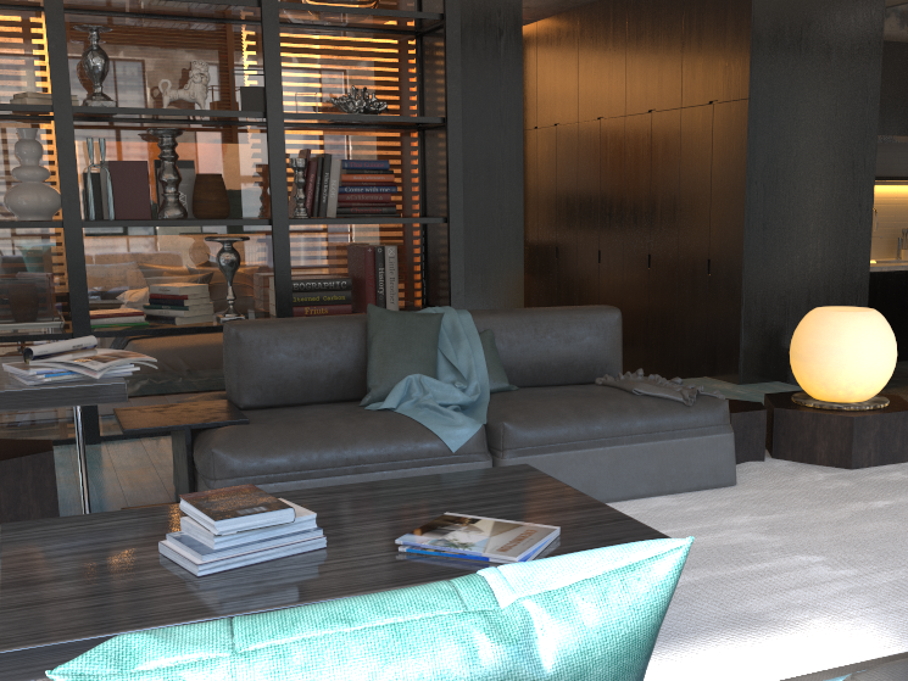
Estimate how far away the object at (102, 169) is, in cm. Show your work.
Endpoints: (92, 138), (98, 219)
True span: about 40.4 cm
Span in the image = sqrt((98 - 92)^2 + (219 - 138)^2) = 81 px
Focal length: about 1080 px
Depth = focal length * true span / span in the image = 1080 * 40.4 / 81 = 538.7 cm
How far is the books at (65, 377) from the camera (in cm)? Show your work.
Endpoints: (13, 377), (111, 379)
True span: about 32.4 cm
Span in the image = sqrt((111 - 13)^2 + (379 - 377)^2) = 98 px
Depth = focal length * true span / span in the image = 1080 * 32.4 / 98 = 357.1 cm
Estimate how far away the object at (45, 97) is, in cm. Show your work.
Endpoints: (12, 97), (79, 99)
True span: about 30.7 cm
Span in the image = sqrt((79 - 12)^2 + (99 - 97)^2) = 67 px
Depth = focal length * true span / span in the image = 1080 * 30.7 / 67 = 494.9 cm
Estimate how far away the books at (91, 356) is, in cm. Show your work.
Endpoints: (31, 346), (154, 368)
True span: about 41.6 cm
Span in the image = sqrt((154 - 31)^2 + (368 - 346)^2) = 125 px
Depth = focal length * true span / span in the image = 1080 * 41.6 / 125 = 359.4 cm
